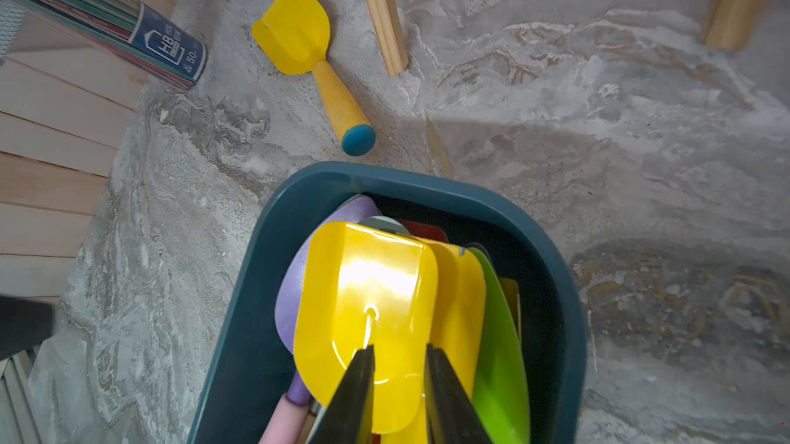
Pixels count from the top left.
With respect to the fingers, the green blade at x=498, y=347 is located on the right.
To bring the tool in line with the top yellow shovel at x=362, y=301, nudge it left.
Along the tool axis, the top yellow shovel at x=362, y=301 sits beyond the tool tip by 3.7 cm.
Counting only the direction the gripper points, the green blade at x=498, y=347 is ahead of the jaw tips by 1.6 cm.
